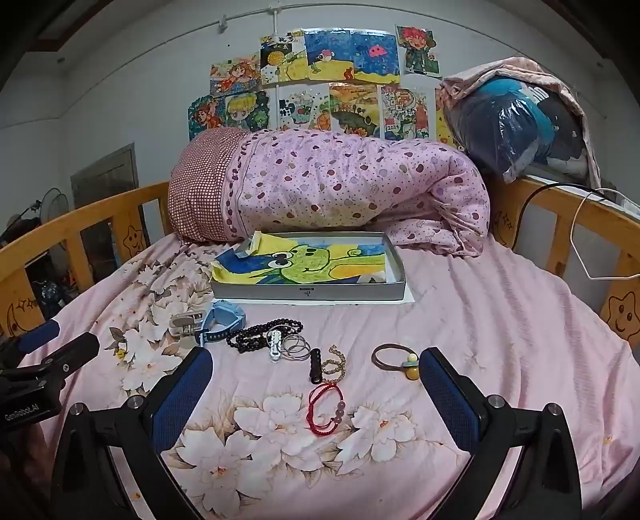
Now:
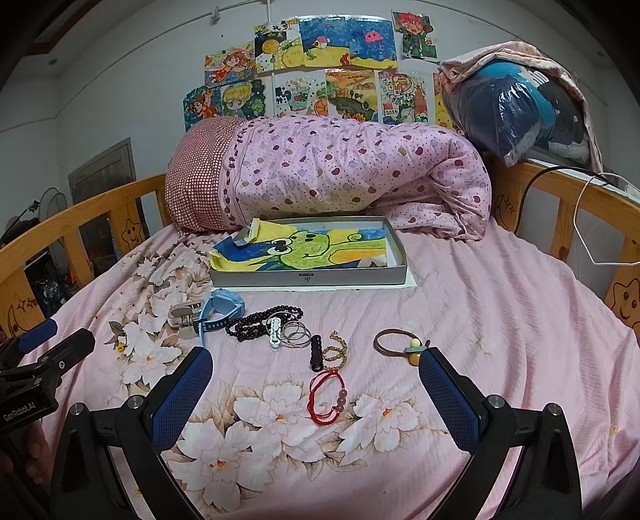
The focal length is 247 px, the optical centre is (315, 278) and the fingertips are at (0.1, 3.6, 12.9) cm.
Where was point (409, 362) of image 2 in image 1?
[405, 376]
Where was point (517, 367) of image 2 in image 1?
[511, 381]
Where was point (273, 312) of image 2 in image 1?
[274, 325]
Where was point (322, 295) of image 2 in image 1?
[321, 309]
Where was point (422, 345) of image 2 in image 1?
[418, 359]
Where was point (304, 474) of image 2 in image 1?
[302, 482]
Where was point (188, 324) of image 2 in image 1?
[189, 334]
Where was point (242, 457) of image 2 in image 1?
[241, 464]
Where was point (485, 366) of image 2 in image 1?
[479, 379]
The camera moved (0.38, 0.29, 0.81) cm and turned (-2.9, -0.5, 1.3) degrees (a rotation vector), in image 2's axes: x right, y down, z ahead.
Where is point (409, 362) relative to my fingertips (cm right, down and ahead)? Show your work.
Same point in image 1: (405, 376)
Lens distortion: too large to triangulate
Depth ≈ 24.9 cm
Right of the camera ≈ 10.4 cm
Down from the camera ≈ 9.3 cm
Offset = (right, down, depth) − fingertips = (10.4, 9.3, 24.9) − (0.1, 3.6, 12.9) = (10.3, 5.7, 12.0) cm
Would closing now pinch that exact spot? no
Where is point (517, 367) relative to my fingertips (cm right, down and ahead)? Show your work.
Same point in image 1: (511, 381)
Lens distortion: too large to triangulate
Depth ≈ 18.7 cm
Right of the camera ≈ 22.0 cm
Down from the camera ≈ 9.7 cm
Offset = (right, down, depth) − fingertips = (22.0, 9.7, 18.7) − (0.1, 3.6, 12.9) = (21.9, 6.1, 5.8) cm
Would closing now pinch that exact spot? no
